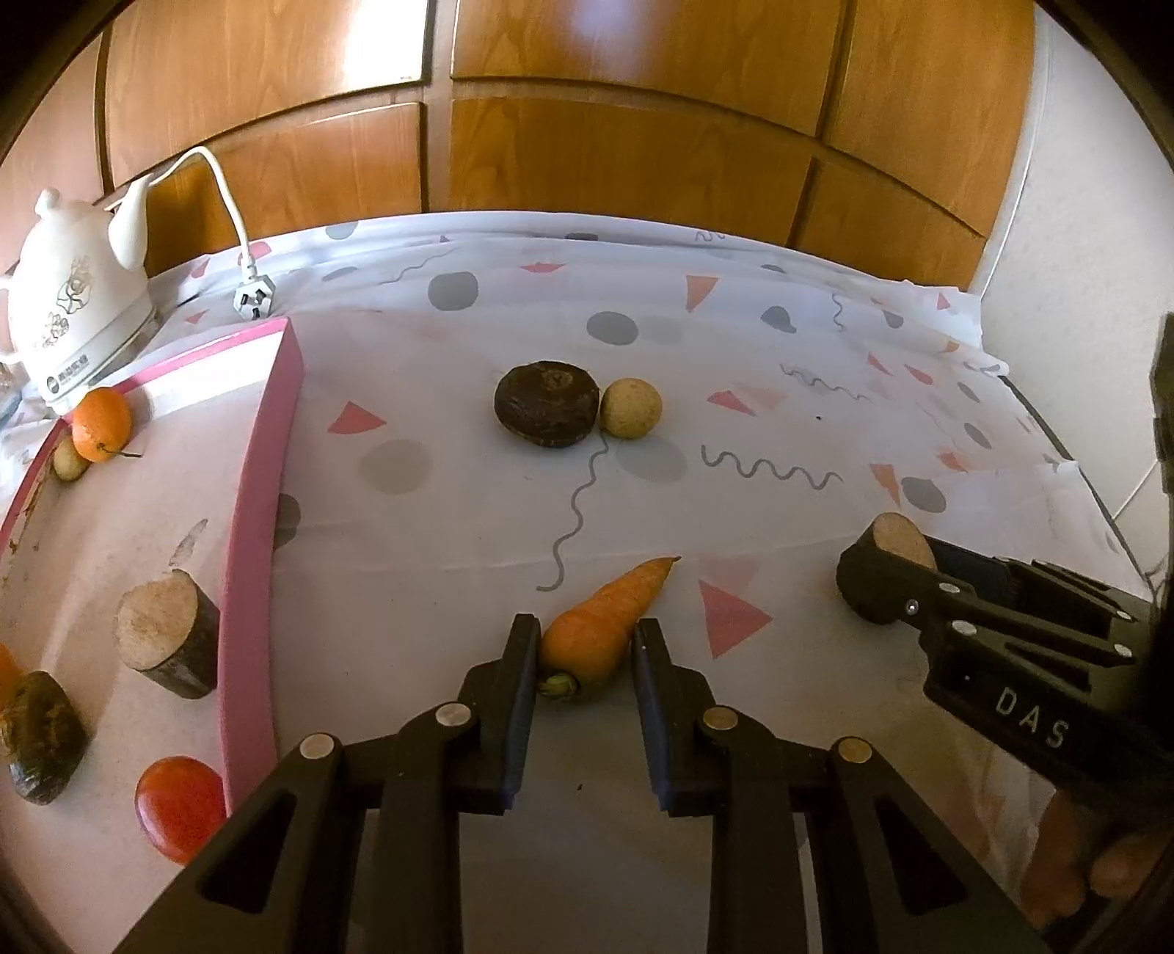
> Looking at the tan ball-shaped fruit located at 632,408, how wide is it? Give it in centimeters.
2.6 centimeters
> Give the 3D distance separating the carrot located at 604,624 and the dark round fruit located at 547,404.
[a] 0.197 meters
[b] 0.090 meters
b
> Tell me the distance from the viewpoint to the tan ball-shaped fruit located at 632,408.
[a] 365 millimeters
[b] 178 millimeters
b
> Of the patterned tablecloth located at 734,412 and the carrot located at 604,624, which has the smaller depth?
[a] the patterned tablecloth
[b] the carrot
b
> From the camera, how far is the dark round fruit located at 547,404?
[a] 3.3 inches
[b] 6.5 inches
b
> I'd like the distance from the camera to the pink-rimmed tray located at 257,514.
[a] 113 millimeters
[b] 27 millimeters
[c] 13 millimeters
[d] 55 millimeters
a
